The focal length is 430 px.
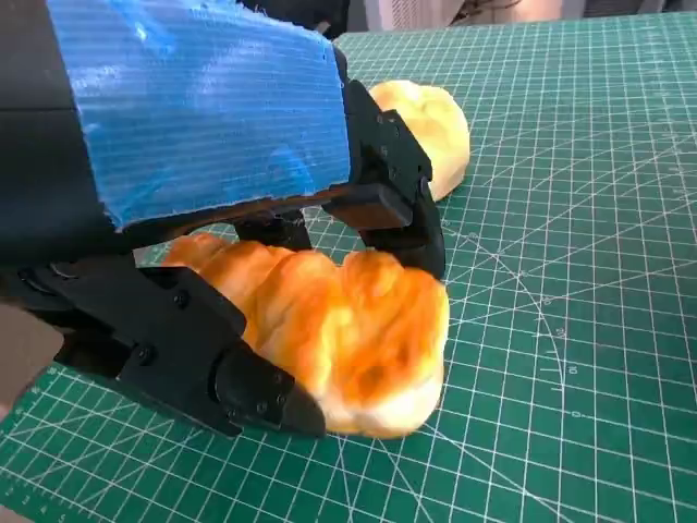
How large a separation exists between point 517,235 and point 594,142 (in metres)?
0.089

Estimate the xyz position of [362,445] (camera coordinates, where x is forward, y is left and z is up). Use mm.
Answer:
(145, -5, -61)

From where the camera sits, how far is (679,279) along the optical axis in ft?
0.547

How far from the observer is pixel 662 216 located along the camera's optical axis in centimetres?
19.1

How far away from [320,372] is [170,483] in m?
0.077

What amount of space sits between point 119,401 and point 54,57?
0.159m

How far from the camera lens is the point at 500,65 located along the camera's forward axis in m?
0.319

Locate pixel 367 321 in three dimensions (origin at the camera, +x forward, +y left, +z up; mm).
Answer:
(127, -6, -17)

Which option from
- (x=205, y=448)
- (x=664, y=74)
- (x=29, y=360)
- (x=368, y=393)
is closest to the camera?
(x=368, y=393)

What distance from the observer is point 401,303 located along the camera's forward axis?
128 mm

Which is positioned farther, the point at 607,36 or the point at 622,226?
the point at 607,36

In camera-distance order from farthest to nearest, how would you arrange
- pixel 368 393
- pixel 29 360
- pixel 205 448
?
pixel 29 360
pixel 205 448
pixel 368 393

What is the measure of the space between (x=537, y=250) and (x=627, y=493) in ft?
0.326

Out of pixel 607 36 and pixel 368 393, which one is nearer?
pixel 368 393

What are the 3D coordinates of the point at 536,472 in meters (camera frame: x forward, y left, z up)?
(0.130, -0.058, -0.064)

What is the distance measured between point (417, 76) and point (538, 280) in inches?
8.54

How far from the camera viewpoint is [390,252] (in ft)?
0.452

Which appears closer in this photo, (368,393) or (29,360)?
(368,393)

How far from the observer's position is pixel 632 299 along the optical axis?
165mm

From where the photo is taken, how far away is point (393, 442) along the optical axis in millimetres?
143

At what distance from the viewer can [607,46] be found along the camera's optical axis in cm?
31.1

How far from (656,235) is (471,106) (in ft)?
0.484

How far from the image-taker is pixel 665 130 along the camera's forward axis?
0.762 ft
